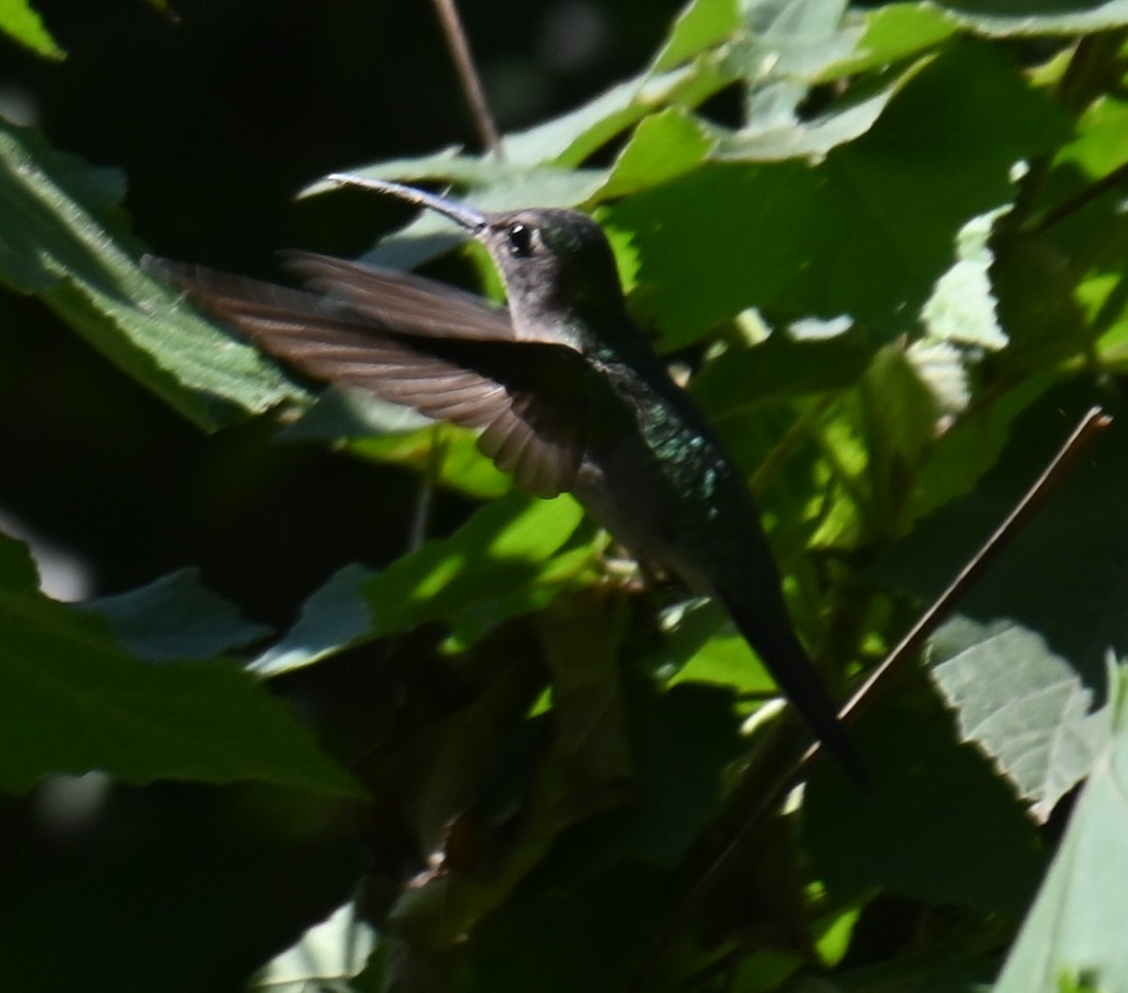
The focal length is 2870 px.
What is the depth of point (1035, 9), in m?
0.346
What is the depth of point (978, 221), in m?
0.363
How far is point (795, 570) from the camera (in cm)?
37.6
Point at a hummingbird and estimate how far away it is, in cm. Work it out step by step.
Pixel: (544, 399)
Edges: (149, 258), (860, 760)
Size in the image = sqrt((860 - 149)^2 + (760 - 258)^2) = 870 px
Real size ≈ 11.8 cm
Distance from the camera = focal length * real size / size in the image = 2870 * 11.8 / 870 = 38.9 cm
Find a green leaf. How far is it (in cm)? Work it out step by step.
Pixel: (841, 210)
Edges: (635, 302), (1058, 112)
Size in the image = sqrt((1058 - 635)^2 + (302 - 112)^2) = 464 px
Real size ≈ 5.7 cm
Distance from the camera = focal length * real size / size in the image = 2870 * 5.7 / 464 = 35.3 cm
